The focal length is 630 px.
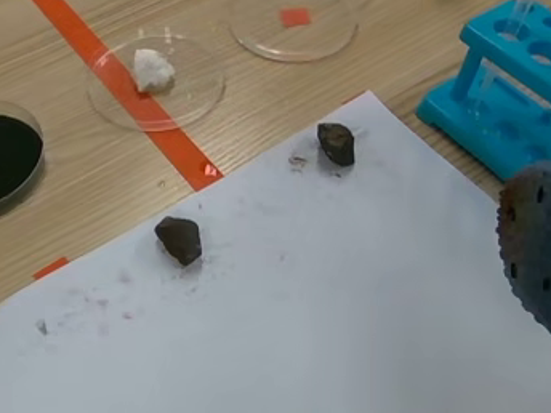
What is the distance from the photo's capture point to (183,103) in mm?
405

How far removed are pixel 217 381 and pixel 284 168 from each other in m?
0.136

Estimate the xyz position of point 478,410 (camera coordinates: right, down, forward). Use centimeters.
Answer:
(9.2, 9.3, 30.4)

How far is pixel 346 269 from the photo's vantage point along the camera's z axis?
13.47 inches

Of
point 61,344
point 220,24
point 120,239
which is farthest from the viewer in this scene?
point 220,24

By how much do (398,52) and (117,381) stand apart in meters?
0.291

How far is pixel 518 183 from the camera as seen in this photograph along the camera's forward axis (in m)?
0.108

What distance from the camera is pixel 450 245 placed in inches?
14.00

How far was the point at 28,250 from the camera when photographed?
33.3cm

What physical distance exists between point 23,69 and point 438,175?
28.0cm

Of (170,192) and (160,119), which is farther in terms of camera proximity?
(160,119)

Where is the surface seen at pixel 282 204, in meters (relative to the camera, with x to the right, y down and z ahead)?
(0.003, -0.002, 0.363)

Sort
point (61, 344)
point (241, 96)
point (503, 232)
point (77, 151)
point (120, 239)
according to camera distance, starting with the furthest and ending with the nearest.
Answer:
1. point (241, 96)
2. point (77, 151)
3. point (120, 239)
4. point (61, 344)
5. point (503, 232)

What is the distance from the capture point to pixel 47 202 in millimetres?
353

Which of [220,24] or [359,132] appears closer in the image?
[359,132]

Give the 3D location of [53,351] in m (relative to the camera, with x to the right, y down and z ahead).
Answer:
(-0.109, 0.072, 0.301)

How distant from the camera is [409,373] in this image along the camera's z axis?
31.1cm

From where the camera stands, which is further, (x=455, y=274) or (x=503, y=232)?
(x=455, y=274)

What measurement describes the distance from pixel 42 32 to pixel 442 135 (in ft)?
0.936

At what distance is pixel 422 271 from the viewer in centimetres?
34.5

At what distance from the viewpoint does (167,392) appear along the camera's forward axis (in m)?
0.295

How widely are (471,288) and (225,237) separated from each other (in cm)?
13.1

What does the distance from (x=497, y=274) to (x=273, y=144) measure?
0.144 meters
